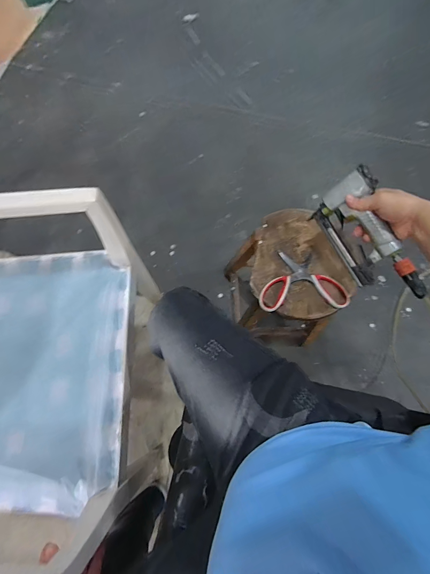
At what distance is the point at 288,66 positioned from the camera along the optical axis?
133.5 centimetres

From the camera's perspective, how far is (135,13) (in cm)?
161.7

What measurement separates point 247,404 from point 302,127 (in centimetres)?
135.9

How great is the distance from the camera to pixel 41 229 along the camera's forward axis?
120.7 cm

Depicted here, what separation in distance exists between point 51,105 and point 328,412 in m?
1.658

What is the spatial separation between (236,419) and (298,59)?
150.0 cm

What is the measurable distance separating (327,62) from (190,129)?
64.4cm

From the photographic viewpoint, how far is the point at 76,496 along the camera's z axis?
1.749 ft

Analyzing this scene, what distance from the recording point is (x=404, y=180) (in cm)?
129.9

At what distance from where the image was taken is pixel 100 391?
0.590m

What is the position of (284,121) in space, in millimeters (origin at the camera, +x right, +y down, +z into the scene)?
(327, -781, 1407)

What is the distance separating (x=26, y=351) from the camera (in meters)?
0.615

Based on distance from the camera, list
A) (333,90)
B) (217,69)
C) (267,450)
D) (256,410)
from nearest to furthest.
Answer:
(267,450), (256,410), (333,90), (217,69)

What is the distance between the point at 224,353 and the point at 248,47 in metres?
1.545

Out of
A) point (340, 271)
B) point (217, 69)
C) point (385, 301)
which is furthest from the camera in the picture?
point (217, 69)

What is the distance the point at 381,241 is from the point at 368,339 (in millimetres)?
681

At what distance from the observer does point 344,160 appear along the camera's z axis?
139.1 cm

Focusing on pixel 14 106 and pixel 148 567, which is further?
pixel 14 106

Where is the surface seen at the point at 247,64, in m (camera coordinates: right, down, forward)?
(0.155, -1.062, 1.425)

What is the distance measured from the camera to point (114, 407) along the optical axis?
0.576 metres

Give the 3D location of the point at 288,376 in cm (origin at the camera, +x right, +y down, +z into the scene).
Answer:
(11.7, 14.3, 47.9)

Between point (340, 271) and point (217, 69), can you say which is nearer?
point (340, 271)

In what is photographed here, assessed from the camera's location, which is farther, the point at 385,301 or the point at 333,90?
the point at 333,90
